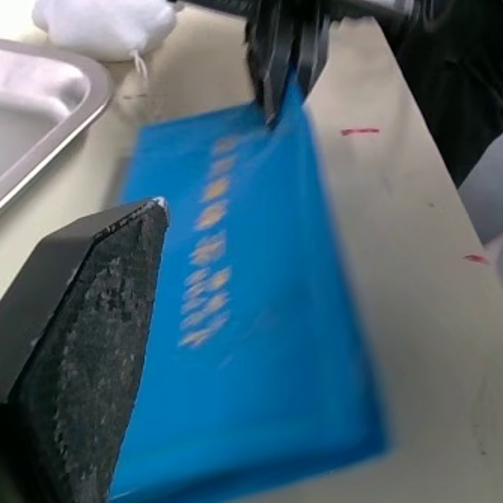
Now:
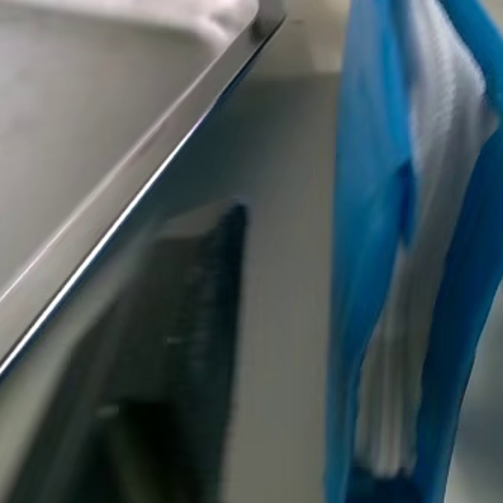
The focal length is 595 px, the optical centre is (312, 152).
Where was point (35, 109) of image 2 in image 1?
out of view
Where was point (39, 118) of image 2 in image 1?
out of view
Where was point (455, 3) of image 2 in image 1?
moved
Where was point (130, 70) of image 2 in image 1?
out of view
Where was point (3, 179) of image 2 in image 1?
out of view
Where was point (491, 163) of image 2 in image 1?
on the gripper
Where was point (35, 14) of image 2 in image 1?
out of view
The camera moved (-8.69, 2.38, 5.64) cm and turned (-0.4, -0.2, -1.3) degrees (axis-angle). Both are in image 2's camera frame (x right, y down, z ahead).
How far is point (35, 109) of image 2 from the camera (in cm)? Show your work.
Match in image 1: out of view, so can't triangulate
Estimated depth ≈ 21.4 cm
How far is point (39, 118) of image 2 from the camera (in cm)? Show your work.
Match in image 1: out of view, so can't triangulate
Estimated depth ≈ 20.9 cm
